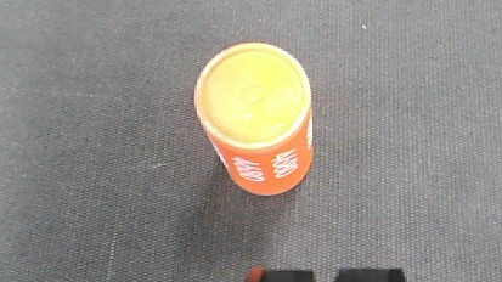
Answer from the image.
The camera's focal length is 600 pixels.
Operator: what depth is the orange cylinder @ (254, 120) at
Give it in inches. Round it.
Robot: The orange cylinder @ (254, 120) sits about 9 inches away.
